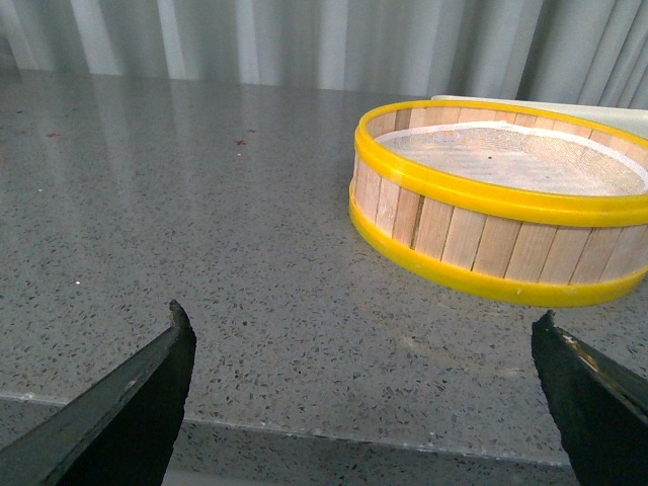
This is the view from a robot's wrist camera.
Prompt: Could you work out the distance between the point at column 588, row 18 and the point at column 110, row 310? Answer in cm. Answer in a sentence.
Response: distance from the point at column 588, row 18 to the point at column 110, row 310 is roughly 79.3 cm

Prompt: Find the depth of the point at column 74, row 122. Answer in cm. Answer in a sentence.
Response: The point at column 74, row 122 is at a depth of 50.9 cm.

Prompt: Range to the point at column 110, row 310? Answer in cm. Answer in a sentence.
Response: The camera sees the point at column 110, row 310 at a depth of 21.1 cm.

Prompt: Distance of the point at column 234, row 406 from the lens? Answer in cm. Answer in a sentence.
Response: The distance between the lens and the point at column 234, row 406 is 16.7 cm.

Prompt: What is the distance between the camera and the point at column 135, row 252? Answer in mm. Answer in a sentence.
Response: From the lens, the point at column 135, row 252 is about 259 mm away.

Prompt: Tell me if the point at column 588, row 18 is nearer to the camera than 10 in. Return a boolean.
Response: False

